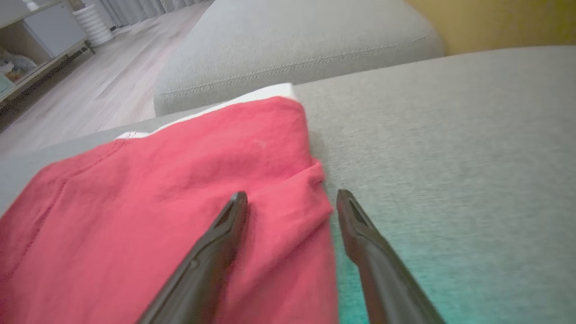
**Question:** Quick one: pixel [245, 284] or pixel [79, 96], which is farther out from the camera? Answer in a sentence.
**Answer:** Of the two, pixel [79, 96] and pixel [245, 284], the farther is pixel [79, 96].

**Question:** I need to know which of pixel [142, 20] and pixel [531, 65] is farther from the camera. Answer in a sentence.
**Answer:** Looking at pixel [142, 20] and pixel [531, 65], the one further back is pixel [142, 20].

**Question:** What's the straight distance from pixel [531, 65] over to pixel [142, 20]? Report lengths in millimeters. Answer in a sentence.
**Answer:** distance from pixel [531, 65] to pixel [142, 20] is roughly 3912 mm

**Question:** Depth of pixel [196, 131] from the viewer? Report lengths in millimeters. Answer in a sentence.
**Answer:** Pixel [196, 131] lies at roughly 139 mm from the camera.

**Question:** i need the depth for pixel [67, 96]
Report lengths in millimeters. Answer in a sentence.
**Answer:** The camera sees pixel [67, 96] at a depth of 1531 mm.

